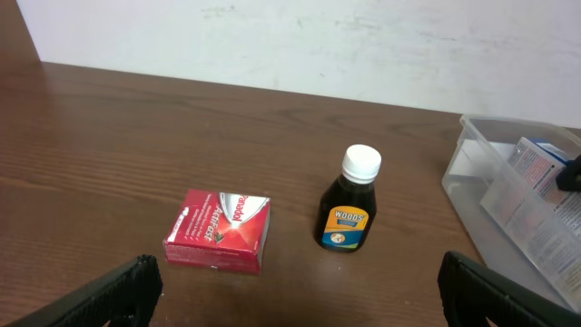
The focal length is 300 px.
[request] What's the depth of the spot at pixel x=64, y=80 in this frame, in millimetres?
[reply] 551 millimetres
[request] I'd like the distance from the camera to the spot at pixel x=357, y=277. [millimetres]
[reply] 280 millimetres
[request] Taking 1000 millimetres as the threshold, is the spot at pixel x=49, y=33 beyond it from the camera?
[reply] no
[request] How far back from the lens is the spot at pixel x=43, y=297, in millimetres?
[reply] 235 millimetres
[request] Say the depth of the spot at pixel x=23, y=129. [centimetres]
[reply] 41.5 centimetres
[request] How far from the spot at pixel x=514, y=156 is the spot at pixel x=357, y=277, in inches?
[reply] 11.4 inches
